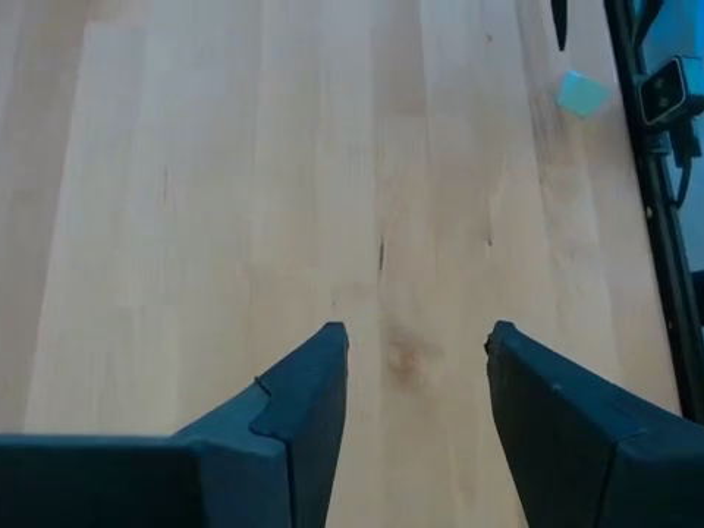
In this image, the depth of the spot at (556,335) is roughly 14 inches.
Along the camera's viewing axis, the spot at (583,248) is 15 inches out.
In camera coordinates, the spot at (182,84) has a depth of 15 inches.
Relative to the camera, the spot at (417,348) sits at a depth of 14 inches.
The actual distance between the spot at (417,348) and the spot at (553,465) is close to 11 inches.
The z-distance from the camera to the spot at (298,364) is 3 inches.
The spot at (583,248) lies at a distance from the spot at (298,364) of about 15 inches.
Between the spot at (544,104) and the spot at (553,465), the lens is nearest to the spot at (553,465).
